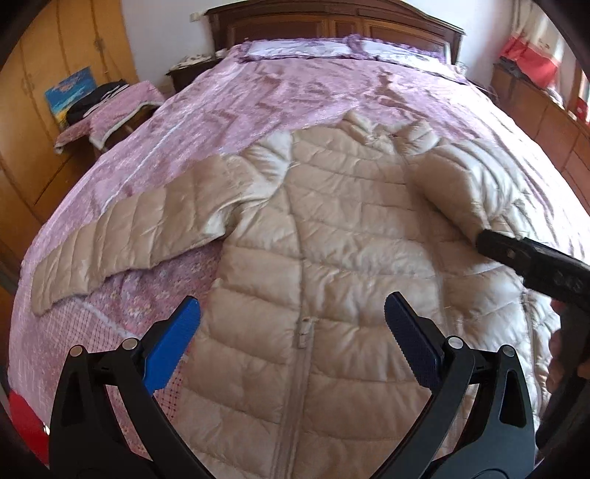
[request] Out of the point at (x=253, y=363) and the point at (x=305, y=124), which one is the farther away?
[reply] the point at (x=305, y=124)
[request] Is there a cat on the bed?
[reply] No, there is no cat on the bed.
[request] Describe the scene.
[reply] A beige puffer jacket lies spread out on a bed with a pinkish-purple cover, in front of a dark wooden headboard. Dark gripper fingers reach in from the bottom, and part of a hand shows at the right edge. Wooden furniture stands on both sides of the room.
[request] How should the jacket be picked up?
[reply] Grip a fold of its fabric gently and lift slowly, so the shell doesn't snag or tear.
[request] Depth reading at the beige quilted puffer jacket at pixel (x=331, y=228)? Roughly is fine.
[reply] ~22 centimetres
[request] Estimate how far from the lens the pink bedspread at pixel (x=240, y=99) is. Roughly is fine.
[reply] ~56 centimetres
